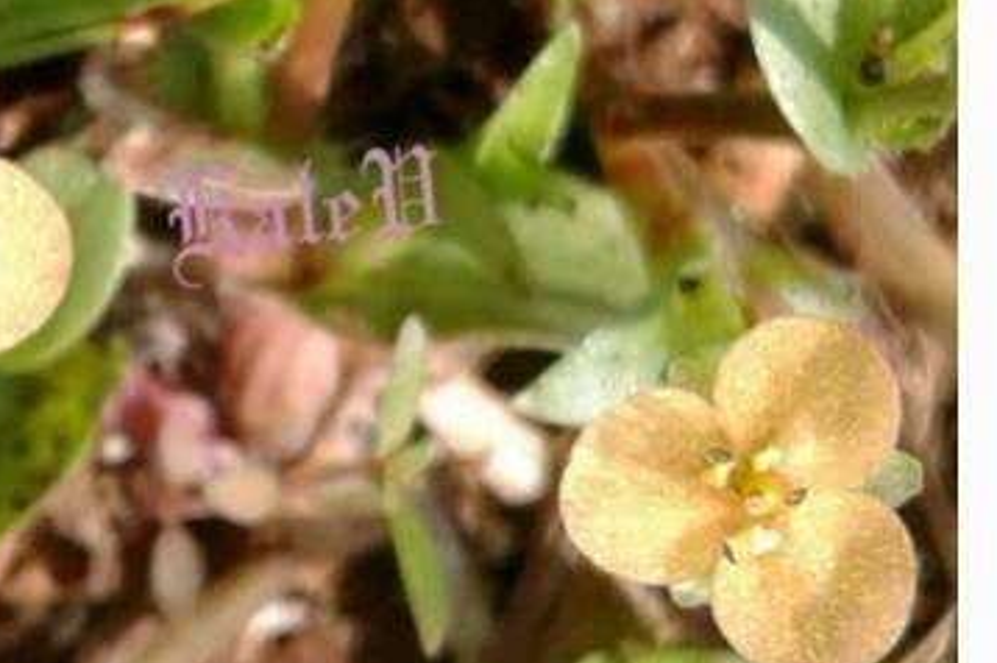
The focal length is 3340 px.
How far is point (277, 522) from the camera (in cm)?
14.0
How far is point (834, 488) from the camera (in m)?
0.12
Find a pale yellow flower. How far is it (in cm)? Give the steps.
Pixel: (761, 500)
Opposite edges: (641, 394), (903, 628)
Size in the image = sqrt((903 - 641)^2 + (628 - 394)^2) = 351 px
Actual size ≈ 1.3 cm
Distance = focal length * actual size / size in the image = 3340 * 1.3 / 351 = 12.4 cm
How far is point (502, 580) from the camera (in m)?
0.14
